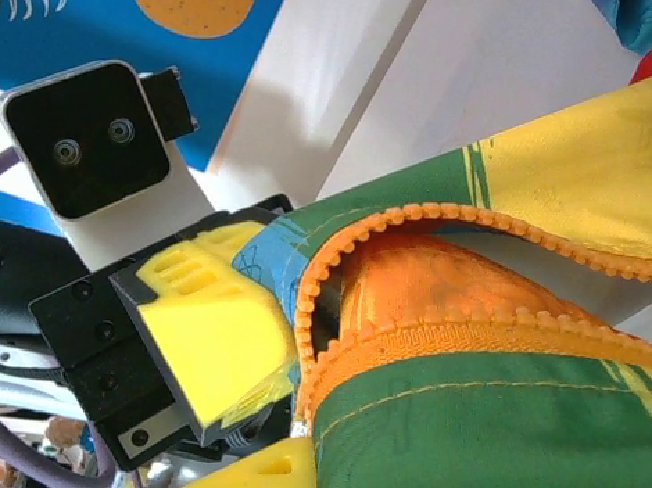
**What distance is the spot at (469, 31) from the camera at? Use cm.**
about 51.7 cm

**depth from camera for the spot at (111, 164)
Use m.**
about 0.179 m

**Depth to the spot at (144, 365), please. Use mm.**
about 178 mm

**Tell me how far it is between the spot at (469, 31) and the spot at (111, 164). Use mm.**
about 430 mm

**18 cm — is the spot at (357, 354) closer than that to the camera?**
yes

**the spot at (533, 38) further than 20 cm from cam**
yes

